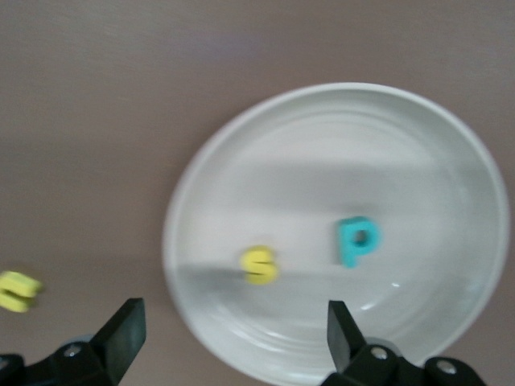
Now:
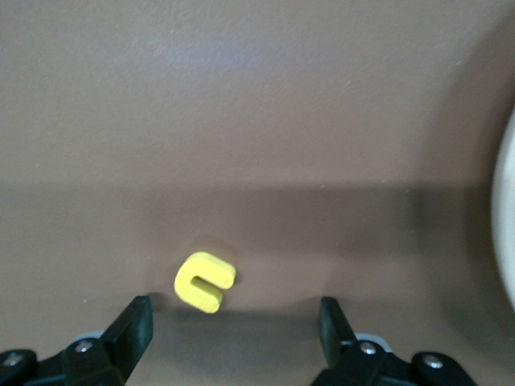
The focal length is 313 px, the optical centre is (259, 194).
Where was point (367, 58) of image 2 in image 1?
[110, 156]
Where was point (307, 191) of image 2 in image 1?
[81, 236]
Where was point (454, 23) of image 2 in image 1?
[163, 140]
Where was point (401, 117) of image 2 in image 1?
[136, 195]
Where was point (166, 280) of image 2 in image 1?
out of view
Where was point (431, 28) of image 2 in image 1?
[150, 142]
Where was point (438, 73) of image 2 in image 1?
[157, 170]
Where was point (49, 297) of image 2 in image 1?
out of view
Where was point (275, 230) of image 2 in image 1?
[62, 259]
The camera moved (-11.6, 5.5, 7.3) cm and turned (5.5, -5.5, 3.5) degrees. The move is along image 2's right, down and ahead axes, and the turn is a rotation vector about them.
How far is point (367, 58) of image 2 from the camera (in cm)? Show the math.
In image 1: (110, 156)
Lens distortion: small
Corrected for the turn = (110, 156) rotated by (-5.5, 5.5, -3.5) degrees = (145, 195)
Shift in x = 145 - 367 = -222 px
Pixels from centre = 145 - 259 = -114 px
Depth = (focal length · move right - pixels from centre · move ahead) / shift = (313 · (-11.6) - (-114) · 7.3) / (-222) = (-3630.8 - (-832.2)) / (-222) = -2798.6 / (-222) = 12.6 cm
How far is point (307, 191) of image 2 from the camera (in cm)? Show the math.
In image 1: (81, 236)
Lens distortion: small
Corrected for the turn = (81, 236) rotated by (-5.5, 5.5, -3.5) degrees = (120, 274)
Shift in x = 120 - 307 = -187 px
Pixels from centre = 120 - 259 = -139 px
Depth = (focal length · move right - pixels from centre · move ahead) / shift = (313 · (-11.6) - (-139) · 7.3) / (-187) = (-3630.8 - (-1014.7)) / (-187) = -2616.1 / (-187) = 14.0 cm
